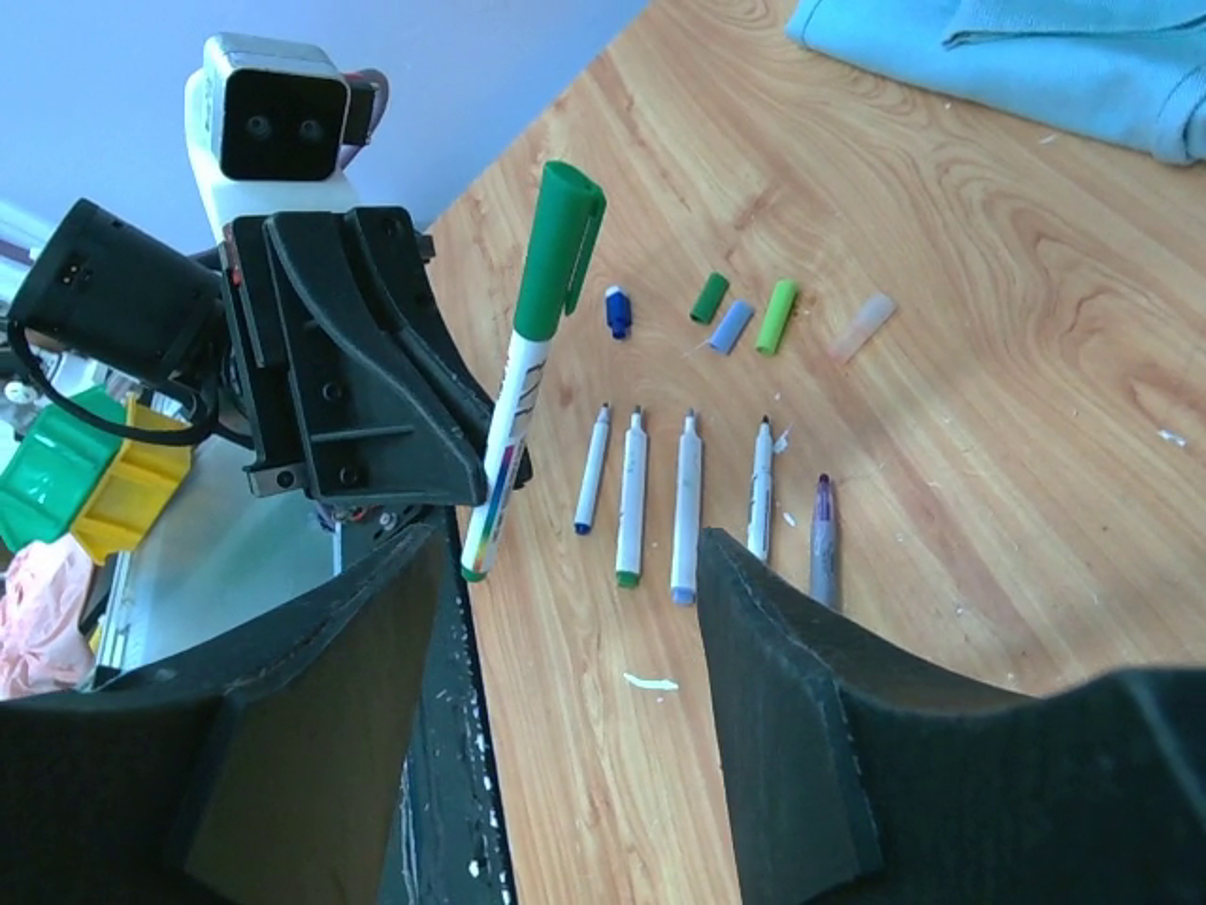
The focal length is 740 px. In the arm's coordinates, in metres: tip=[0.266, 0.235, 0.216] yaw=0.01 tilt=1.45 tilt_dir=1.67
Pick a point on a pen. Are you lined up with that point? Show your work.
Pen: at (688, 444)
Where the gripper would land, going straight down: (888, 715)
Offset right in the image ≈ -0.077 m
Offset up in the image ≈ 0.152 m
Image right, in the arm's axes = (cos(yaw), sin(yaw)) = (cos(0.01), sin(0.01)) = (1.000, 0.010)
Image up, in the arm's axes = (-sin(yaw), cos(yaw)) = (-0.010, 1.000)
Move = offset right × image right + offset up × image up = -0.077 × (1.000, 0.010) + 0.152 × (-0.010, 1.000) = (-0.079, 0.151) m
Goal = tip + move = (0.266, 0.235) + (-0.079, 0.151) = (0.187, 0.386) m
Distance to move = √((-0.079)² + 0.151²) = 0.170 m
Lined up (within 0.02 m)? 0.170 ≥ 0.02, so no
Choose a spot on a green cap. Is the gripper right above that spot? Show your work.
Green cap: at (571, 206)
Where the gripper would land, going straight down: (888, 715)
Offset right in the image ≈ 0.020 m (measured parallel to the ground, though from here the point appears left of the landing spot)
Offset up in the image ≈ 0.062 m
Image right, in the arm's axes = (cos(yaw), sin(yaw)) = (cos(0.01), sin(0.01)) = (1.000, 0.010)
Image up, in the arm's axes = (-sin(yaw), cos(yaw)) = (-0.010, 1.000)
Move = offset right × image right + offset up × image up = 0.020 × (1.000, 0.010) + 0.062 × (-0.010, 1.000) = (0.019, 0.062) m
Goal = tip + move = (0.266, 0.235) + (0.019, 0.062) = (0.285, 0.297) m
Distance to move = √(0.019² + 0.062²) = 0.065 m
Lined up (within 0.02 m)? 0.065 ≥ 0.02, so no
